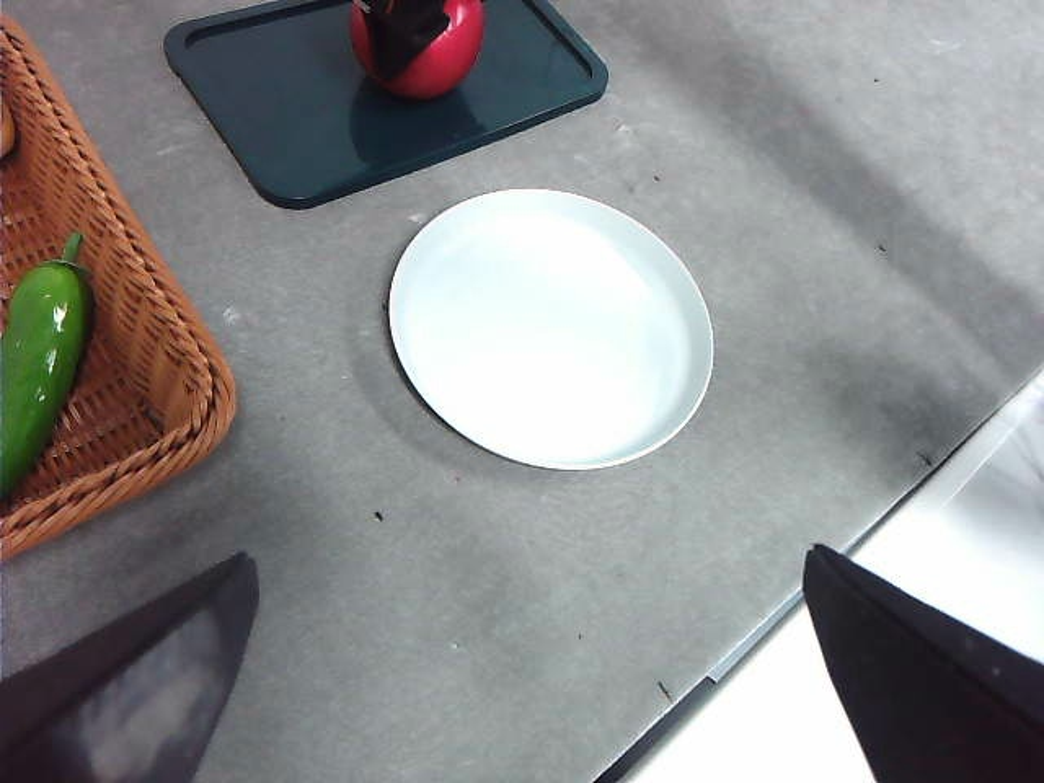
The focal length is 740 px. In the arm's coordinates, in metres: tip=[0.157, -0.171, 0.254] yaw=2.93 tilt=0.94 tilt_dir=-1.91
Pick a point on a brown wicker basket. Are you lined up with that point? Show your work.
Brown wicker basket: at (150, 408)
Where the gripper would land if lowered straight down: (442, 756)
Gap right in the picture: about -0.147 m
Gap up in the picture: about 0.142 m
Picture right, in the arm's axes = (cos(yaw), sin(yaw)) = (cos(2.93), sin(2.93)) = (-0.978, 0.210)
Picture up, in the arm's axes = (-sin(yaw), cos(yaw)) = (-0.210, -0.978)
Move = gap right * picture right + gap up * picture up = -0.147 * (-0.978, 0.210) + 0.142 * (-0.210, -0.978) = (0.114, -0.170) m
Target = tip + move = (0.157, -0.171) + (0.114, -0.170) = (0.271, -0.341) m
Length of the move = sqrt(0.114^2 + (-0.170)^2) = 0.205 m
Lined up (within 0.02 m)? 0.205 >= 0.02, so no
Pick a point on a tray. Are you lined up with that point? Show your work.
Tray: at (314, 131)
Where the gripper would land if lowered straight down: (442, 756)
Gap right in the picture: about -0.103 m
Gap up in the picture: about 0.347 m
Picture right, in the arm's axes = (cos(yaw), sin(yaw)) = (cos(2.93), sin(2.93)) = (-0.978, 0.210)
Picture up, in the arm's axes = (-sin(yaw), cos(yaw)) = (-0.210, -0.978)
Move = gap right * picture right + gap up * picture up = -0.103 * (-0.978, 0.210) + 0.347 * (-0.210, -0.978) = (0.028, -0.361) m
Target = tip + move = (0.157, -0.171) + (0.028, -0.361) = (0.185, -0.532) m
Length of the move = sqrt(0.028^2 + (-0.361)^2) = 0.362 m
Lined up (within 0.02 m)? 0.362 >= 0.02, so no
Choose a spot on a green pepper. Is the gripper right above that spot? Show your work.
Green pepper: at (49, 314)
Where the gripper would land if lowered straight down: (442, 756)
Gap right in the picture: about -0.190 m
Gap up in the picture: about 0.170 m
Picture right, in the arm's axes = (cos(yaw), sin(yaw)) = (cos(2.93), sin(2.93)) = (-0.978, 0.210)
Picture up, in the arm's axes = (-sin(yaw), cos(yaw)) = (-0.210, -0.978)
Move = gap right * picture right + gap up * picture up = -0.190 * (-0.978, 0.210) + 0.170 * (-0.210, -0.978) = (0.150, -0.206) m
Target = tip + move = (0.157, -0.171) + (0.150, -0.206) = (0.307, -0.377) m
Length of the move = sqrt(0.150^2 + (-0.206)^2) = 0.255 m
Lined up (within 0.02 m)? 0.255 >= 0.02, so no
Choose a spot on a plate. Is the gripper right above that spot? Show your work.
Plate: at (552, 335)
Where the gripper would land if lowered straight down: (442, 756)
Gap right in the picture: about 0.048 m
Gap up in the picture: about 0.218 m
Picture right, in the arm's axes = (cos(yaw), sin(yaw)) = (cos(2.93), sin(2.93)) = (-0.978, 0.210)
Picture up, in the arm's axes = (-sin(yaw), cos(yaw)) = (-0.210, -0.978)
Move = gap right * picture right + gap up * picture up = 0.048 * (-0.978, 0.210) + 0.218 * (-0.210, -0.978) = (-0.093, -0.203) m
Target = tip + move = (0.157, -0.171) + (-0.093, -0.203) = (0.064, -0.374) m
Length of the move = sqrt((-0.093)^2 + (-0.203)^2) = 0.223 m
Lined up (within 0.02 m)? 0.223 >= 0.02, so no
